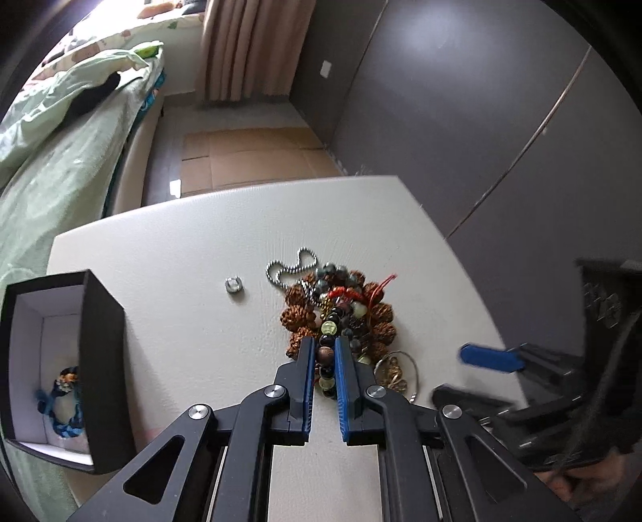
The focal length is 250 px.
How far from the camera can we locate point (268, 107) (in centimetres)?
121.6

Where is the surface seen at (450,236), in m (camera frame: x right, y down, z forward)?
(0.355, -0.120, 0.618)

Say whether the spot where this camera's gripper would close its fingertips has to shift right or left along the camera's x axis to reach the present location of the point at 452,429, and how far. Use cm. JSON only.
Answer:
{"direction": "right", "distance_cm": 4.0}

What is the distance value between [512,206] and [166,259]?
63.1 centimetres

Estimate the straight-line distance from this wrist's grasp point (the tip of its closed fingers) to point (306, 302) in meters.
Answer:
0.043

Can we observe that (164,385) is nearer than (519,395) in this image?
Yes

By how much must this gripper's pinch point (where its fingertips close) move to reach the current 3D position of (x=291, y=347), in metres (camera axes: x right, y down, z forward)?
(-0.021, 0.011, 0.030)

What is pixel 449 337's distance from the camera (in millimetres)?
205

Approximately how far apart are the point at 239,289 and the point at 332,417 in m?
0.114

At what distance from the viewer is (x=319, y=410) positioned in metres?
0.151

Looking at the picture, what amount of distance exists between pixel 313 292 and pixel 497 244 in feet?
1.772

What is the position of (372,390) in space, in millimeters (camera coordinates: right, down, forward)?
(18, 40, 81)

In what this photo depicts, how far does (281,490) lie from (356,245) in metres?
0.212

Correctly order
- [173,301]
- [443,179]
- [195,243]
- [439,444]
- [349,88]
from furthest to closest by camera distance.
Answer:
1. [349,88]
2. [443,179]
3. [195,243]
4. [173,301]
5. [439,444]

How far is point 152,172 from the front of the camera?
2.483 ft

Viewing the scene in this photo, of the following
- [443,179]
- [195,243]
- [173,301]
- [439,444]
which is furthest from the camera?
[443,179]

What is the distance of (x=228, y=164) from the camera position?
871 millimetres

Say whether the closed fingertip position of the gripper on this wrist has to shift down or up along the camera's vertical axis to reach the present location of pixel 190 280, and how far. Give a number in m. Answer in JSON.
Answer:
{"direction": "up", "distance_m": 0.034}

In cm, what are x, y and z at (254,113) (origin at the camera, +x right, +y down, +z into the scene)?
(-38.7, -95.2, 114.5)

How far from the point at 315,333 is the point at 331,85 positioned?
1.201 m

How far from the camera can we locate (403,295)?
0.216 meters

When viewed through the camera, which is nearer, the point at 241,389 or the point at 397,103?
the point at 241,389

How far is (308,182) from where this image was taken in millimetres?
258

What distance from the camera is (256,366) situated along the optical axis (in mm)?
156

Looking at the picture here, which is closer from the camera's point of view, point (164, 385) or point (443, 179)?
point (164, 385)

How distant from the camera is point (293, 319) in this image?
16.0 cm

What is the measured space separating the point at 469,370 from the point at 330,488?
16.1cm
